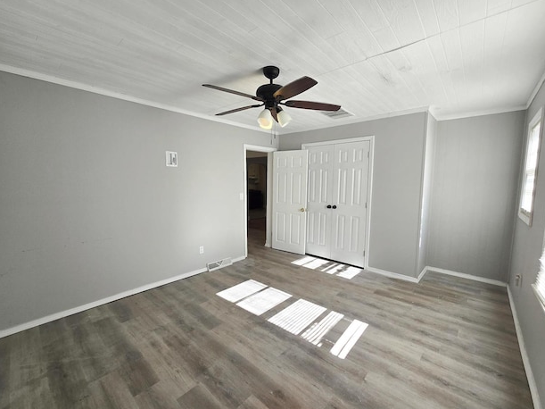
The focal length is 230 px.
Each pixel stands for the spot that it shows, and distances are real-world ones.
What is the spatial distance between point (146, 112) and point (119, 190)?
3.56ft

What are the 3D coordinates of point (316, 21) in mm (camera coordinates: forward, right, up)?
(1460, 286, 1188)

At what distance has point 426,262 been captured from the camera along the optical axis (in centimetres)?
386

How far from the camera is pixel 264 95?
2097 millimetres

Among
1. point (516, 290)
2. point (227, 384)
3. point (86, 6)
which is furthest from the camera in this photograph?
point (516, 290)

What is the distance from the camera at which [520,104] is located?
9.52 ft

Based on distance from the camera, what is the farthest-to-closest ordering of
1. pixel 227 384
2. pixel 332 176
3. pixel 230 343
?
pixel 332 176, pixel 230 343, pixel 227 384

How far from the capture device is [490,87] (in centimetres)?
242

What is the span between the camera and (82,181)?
2.58 metres

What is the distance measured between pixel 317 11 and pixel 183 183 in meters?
2.79

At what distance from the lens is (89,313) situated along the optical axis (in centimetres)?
262

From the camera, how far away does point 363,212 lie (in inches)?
149

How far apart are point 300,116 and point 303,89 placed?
197cm

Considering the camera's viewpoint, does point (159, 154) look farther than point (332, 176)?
No

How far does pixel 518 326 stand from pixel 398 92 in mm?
2722

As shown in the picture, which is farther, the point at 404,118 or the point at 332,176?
the point at 332,176

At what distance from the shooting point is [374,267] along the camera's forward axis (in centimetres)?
374

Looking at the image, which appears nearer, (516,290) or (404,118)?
(516,290)

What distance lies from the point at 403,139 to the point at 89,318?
457 centimetres

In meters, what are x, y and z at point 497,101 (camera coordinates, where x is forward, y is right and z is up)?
(2.84, 2.88, 1.32)

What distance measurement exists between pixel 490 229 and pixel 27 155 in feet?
19.0

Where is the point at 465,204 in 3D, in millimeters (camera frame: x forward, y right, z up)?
(3479, 3000, 9)

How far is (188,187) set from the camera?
353 centimetres
